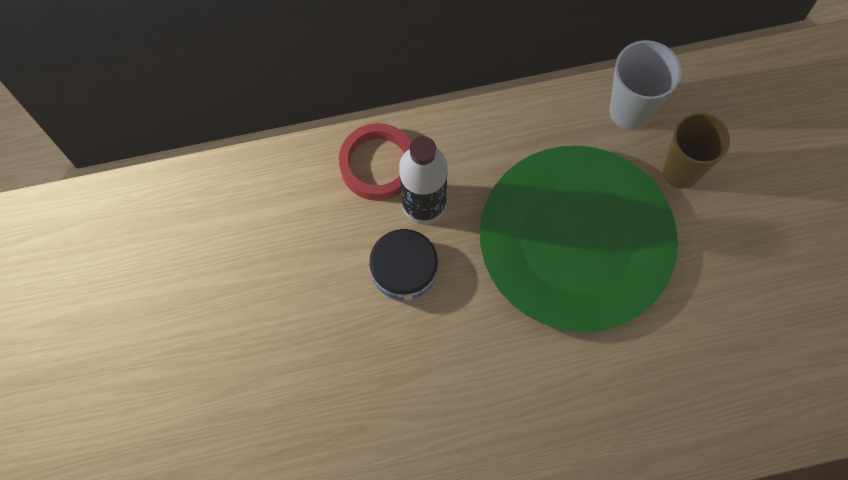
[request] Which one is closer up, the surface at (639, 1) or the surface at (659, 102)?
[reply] surface at (659, 102)
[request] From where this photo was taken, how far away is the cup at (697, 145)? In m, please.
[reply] 1.24
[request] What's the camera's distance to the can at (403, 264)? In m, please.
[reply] 1.19
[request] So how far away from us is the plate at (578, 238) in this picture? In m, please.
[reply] 1.23
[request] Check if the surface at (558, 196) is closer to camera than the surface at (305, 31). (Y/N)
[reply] Y
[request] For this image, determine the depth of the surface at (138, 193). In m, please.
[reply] 1.26
